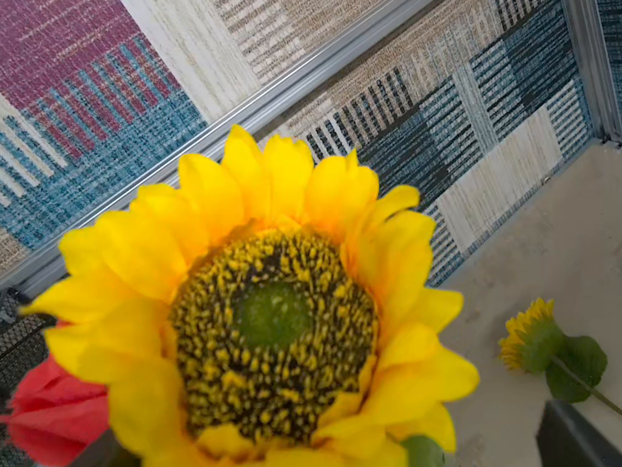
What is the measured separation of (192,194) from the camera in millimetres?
105

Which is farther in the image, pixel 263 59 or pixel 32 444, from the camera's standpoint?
pixel 263 59

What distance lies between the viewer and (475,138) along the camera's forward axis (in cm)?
62.4

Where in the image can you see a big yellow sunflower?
(272,327)

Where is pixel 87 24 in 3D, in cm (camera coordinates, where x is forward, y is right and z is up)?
(41.5, -21.1, 19.1)

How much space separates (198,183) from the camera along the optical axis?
4.14 inches

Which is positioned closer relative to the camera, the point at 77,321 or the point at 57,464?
the point at 77,321

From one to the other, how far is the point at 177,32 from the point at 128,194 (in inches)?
6.65

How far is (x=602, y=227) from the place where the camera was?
21.44 inches

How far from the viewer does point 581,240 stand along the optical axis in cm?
55.4

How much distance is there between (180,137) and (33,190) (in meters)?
0.145

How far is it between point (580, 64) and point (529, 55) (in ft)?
0.368

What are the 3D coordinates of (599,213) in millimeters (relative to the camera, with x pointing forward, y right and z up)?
(564, 423, 27)

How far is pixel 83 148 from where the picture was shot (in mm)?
456

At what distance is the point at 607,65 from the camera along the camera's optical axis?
2.071 ft

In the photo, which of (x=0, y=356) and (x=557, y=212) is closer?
(x=0, y=356)

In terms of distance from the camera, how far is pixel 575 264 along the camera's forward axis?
53.4 centimetres

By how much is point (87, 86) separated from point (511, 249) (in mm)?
581
